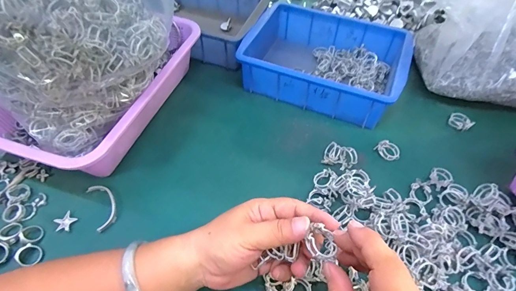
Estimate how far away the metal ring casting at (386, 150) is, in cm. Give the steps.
Edge pixels: (378, 142), (398, 159)
Physical size: about 3.7 cm
Apparent size = sqrt((398 - 378)^2 + (159 - 142)^2) = 26 px
Focal length: about 300 px
Depth = focal length * physical size / apparent size = 300 * 3.7 / 26 = 42.7 cm
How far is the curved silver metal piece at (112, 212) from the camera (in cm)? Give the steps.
Edge pixels: (93, 185), (105, 229)
Physical size: about 5.7 cm
Apparent size = sqrt((105 - 93)^2 + (229 - 185)^2) = 46 px
Depth = focal length * physical size / apparent size = 300 * 5.7 / 46 = 37.2 cm
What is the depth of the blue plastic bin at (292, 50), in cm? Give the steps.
Edge pixels: (239, 45), (406, 83)
Physical size: about 28.0 cm
Apparent size = sqrt((406 - 239)^2 + (83 - 45)^2) = 171 px
Depth = focal length * physical size / apparent size = 300 * 28.0 / 171 = 49.1 cm
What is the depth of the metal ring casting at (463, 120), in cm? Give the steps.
Edge pixels: (450, 114), (471, 126)
Physical size: about 3.8 cm
Apparent size = sqrt((471 - 450)^2 + (126 - 114)^2) = 24 px
Depth = focal length * physical size / apparent size = 300 * 3.8 / 24 = 47.5 cm
